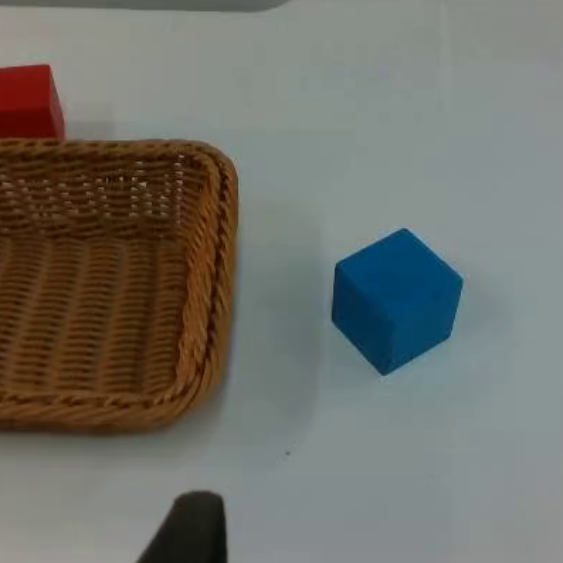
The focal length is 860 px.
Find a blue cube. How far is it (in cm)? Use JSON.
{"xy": [394, 299], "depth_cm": 45.3}
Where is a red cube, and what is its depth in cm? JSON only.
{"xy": [20, 99], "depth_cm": 57.0}
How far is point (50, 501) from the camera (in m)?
0.436
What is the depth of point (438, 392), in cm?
47.5
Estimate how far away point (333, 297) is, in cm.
49.0
